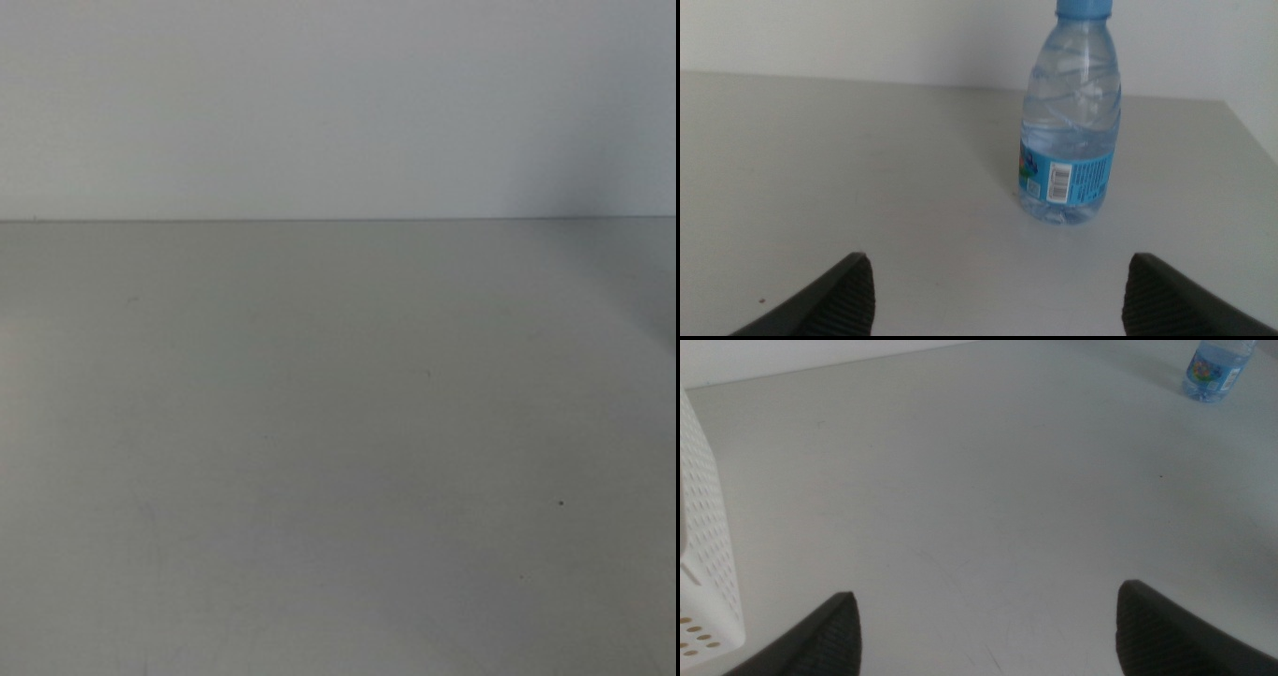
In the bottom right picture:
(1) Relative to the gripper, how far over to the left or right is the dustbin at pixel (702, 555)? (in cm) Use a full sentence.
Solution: The horizontal offset in the image from the tool tip to the dustbin at pixel (702, 555) is 19.6 centimeters to the left.
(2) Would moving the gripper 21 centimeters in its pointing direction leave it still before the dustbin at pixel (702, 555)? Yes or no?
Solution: no
